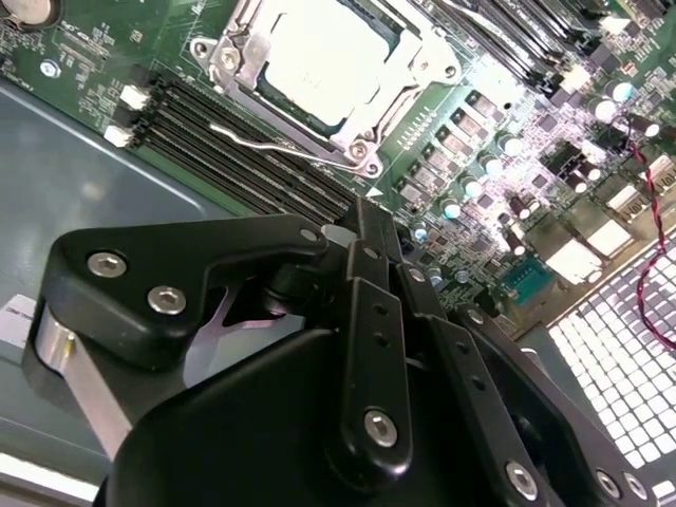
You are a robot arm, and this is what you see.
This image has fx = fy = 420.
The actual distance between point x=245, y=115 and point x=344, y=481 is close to 172 millimetres.
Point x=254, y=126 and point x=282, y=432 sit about 163 millimetres from each other.
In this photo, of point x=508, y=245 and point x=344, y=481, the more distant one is point x=508, y=245.
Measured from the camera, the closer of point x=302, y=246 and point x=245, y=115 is point x=302, y=246.
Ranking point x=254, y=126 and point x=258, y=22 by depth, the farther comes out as point x=254, y=126.
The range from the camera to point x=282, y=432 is 65 millimetres.
